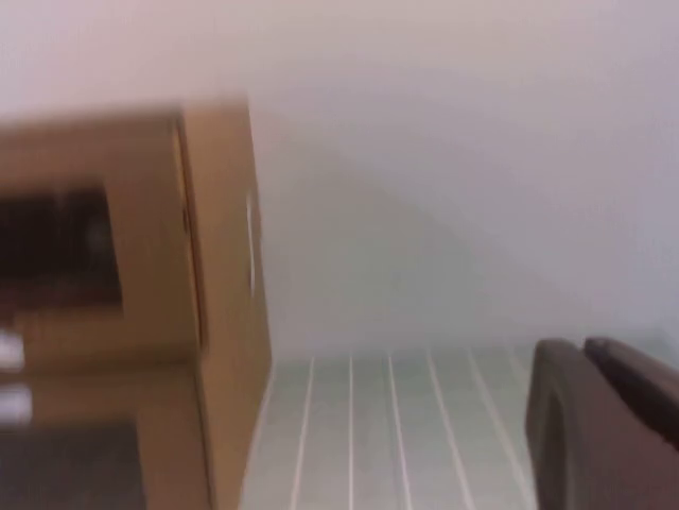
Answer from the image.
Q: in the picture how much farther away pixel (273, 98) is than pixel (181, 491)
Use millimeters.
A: 190 mm.
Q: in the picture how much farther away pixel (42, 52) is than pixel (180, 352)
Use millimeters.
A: 217 mm.
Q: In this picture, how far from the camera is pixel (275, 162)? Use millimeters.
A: 657 mm.
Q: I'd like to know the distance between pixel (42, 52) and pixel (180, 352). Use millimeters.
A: 389 mm.
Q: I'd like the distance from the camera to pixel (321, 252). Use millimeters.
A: 682 mm.
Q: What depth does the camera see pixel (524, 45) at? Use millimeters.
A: 615 mm.
